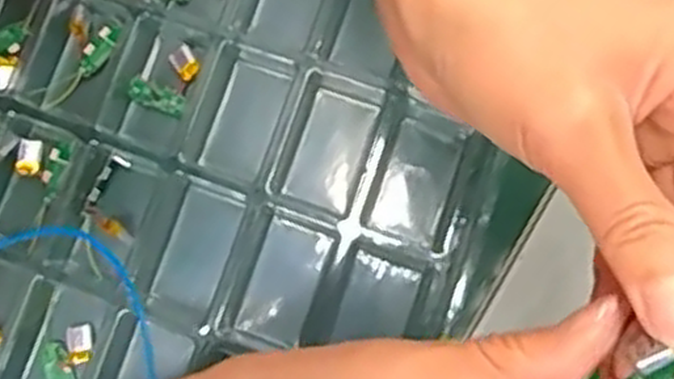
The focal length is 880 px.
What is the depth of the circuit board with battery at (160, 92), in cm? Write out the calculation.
Opposite edges: (185, 43), (156, 113)
True size ≈ 3.2 cm
Size in the image = √((185 - 156)² + (113 - 43)²) = 76 px
Distance = focal length · true size / size in the image = 880 · 3.2 / 76 = 37.1 cm
